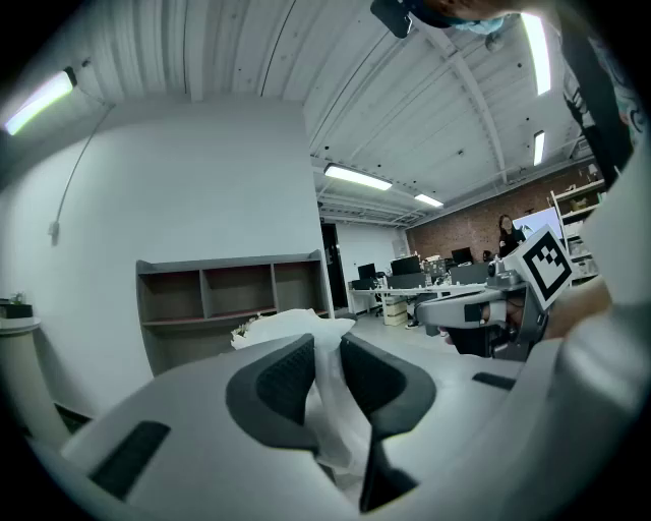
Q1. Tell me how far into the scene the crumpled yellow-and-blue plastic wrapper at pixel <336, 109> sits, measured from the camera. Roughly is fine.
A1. Crumpled yellow-and-blue plastic wrapper not found.

